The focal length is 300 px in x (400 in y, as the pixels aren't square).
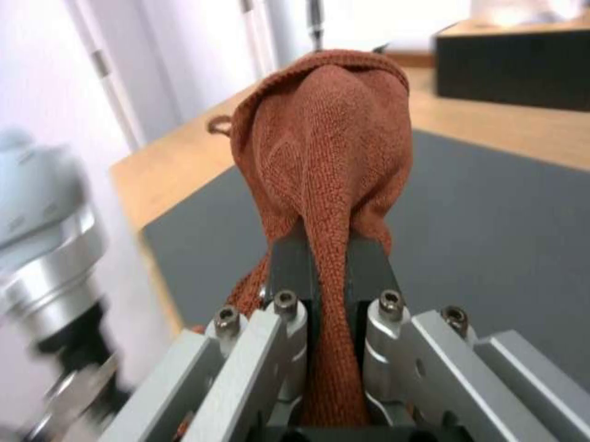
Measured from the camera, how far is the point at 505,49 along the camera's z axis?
43.4cm

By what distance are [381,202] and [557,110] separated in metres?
0.441

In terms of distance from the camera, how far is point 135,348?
3.110 feet

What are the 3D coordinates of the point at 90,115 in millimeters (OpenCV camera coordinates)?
(-533, -211, 772)

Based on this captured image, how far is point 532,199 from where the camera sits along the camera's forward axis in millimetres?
314

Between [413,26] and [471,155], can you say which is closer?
[471,155]

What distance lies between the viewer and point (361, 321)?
0.093 metres

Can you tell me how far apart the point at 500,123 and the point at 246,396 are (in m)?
0.498

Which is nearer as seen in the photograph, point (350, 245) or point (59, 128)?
point (350, 245)

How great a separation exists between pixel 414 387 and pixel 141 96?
0.957m

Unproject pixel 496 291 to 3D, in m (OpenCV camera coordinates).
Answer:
(0.170, 0.043, 0.251)

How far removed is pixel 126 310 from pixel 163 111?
466mm

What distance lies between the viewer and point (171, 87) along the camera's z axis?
88.9 cm

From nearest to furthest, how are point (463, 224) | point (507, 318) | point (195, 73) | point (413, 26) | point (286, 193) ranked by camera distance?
point (286, 193) < point (507, 318) < point (463, 224) < point (413, 26) < point (195, 73)

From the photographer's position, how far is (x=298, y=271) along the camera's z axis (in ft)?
0.335

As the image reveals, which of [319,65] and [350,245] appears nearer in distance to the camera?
[350,245]

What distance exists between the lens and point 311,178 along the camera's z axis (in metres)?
0.124

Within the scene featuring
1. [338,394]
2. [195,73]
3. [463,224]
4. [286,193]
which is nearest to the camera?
[338,394]

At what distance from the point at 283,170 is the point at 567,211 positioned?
1.016 feet

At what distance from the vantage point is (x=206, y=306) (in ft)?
1.080

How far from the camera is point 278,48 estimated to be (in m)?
1.075

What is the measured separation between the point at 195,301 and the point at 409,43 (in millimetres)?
624

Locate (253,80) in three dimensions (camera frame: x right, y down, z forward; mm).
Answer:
(-143, -366, 1016)
